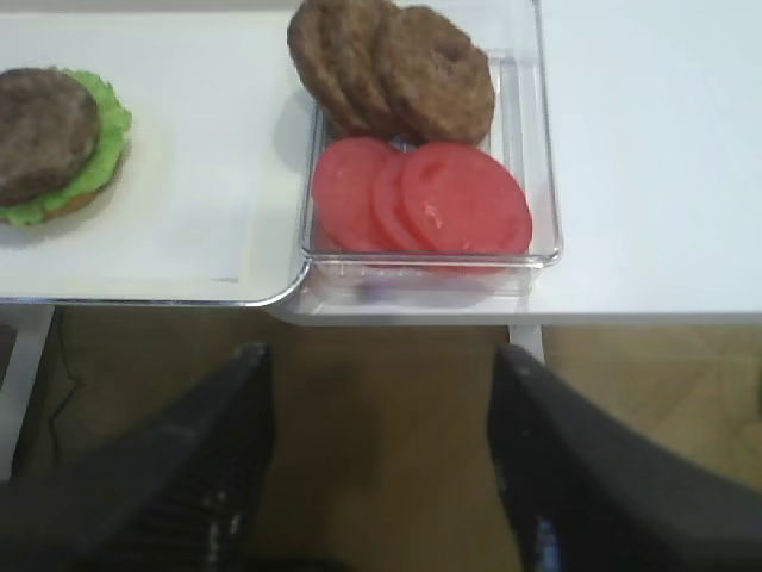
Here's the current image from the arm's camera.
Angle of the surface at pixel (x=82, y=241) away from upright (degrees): 88
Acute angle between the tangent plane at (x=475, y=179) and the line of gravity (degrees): 70
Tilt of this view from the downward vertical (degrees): 23
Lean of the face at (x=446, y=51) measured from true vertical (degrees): 49
